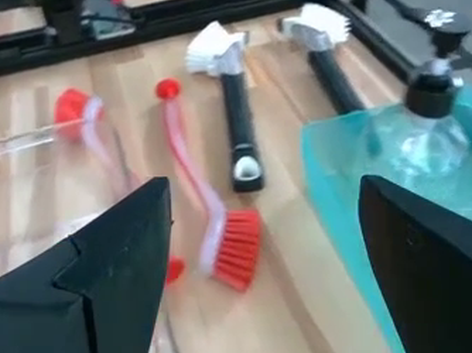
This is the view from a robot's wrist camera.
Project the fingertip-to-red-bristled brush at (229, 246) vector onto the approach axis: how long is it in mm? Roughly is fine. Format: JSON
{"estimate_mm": 212}
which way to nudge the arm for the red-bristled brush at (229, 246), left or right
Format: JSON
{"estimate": "left"}
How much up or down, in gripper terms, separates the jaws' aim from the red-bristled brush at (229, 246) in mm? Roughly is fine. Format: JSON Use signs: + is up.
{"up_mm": -166}
